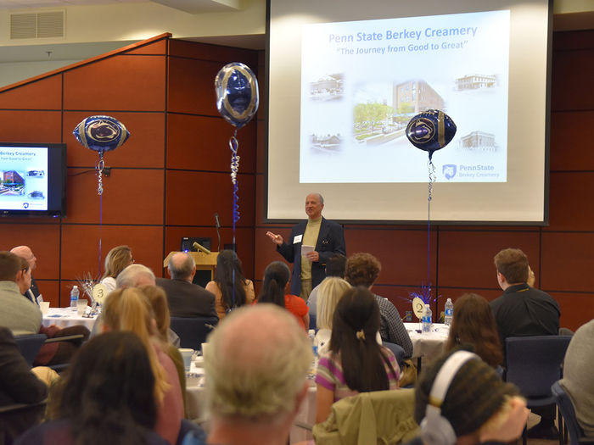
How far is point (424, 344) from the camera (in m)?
4.406
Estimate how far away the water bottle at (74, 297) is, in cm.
566.8
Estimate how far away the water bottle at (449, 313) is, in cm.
492.2
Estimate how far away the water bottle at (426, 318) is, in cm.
471.5
